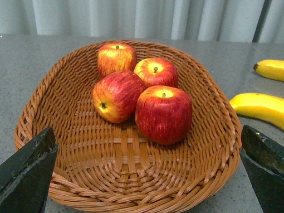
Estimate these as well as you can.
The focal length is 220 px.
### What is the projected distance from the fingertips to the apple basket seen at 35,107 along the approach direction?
130 millimetres

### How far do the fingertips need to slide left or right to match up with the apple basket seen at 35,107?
110 millimetres left

